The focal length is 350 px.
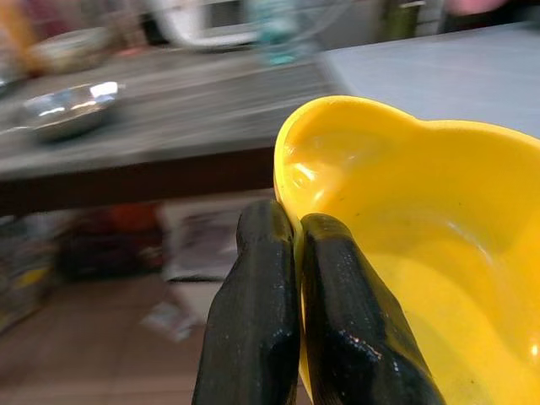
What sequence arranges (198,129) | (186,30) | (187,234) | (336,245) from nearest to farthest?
(336,245) → (198,129) → (186,30) → (187,234)

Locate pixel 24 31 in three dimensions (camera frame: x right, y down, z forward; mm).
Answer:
(-561, -382, 771)

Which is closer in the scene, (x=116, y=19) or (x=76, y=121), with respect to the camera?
(x=76, y=121)

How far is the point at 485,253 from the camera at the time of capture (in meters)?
0.14

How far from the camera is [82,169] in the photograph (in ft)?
1.36

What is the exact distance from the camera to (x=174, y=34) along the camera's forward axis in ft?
2.42

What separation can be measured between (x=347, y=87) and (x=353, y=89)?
0.040 ft

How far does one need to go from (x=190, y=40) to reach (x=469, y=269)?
0.74 metres

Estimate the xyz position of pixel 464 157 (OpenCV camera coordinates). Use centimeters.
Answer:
(7.8, -1.8, 13.9)

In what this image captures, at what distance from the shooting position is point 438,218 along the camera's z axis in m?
0.15

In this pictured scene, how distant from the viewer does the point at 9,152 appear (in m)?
0.45

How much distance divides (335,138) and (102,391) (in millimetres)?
1051

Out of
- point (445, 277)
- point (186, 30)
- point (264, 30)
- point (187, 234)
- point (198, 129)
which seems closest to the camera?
point (445, 277)

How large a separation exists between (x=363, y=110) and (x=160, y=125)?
37.1cm

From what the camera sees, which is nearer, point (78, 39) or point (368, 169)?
point (368, 169)

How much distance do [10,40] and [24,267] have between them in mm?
648

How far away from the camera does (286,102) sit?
1.484 feet

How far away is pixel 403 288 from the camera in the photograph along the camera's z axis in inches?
5.34

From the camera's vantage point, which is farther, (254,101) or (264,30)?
(264,30)

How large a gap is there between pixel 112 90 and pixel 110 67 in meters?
0.34

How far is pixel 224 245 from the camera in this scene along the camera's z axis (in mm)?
918

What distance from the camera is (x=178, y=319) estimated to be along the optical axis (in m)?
1.06

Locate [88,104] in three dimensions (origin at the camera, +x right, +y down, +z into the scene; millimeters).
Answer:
(-281, -147, 517)
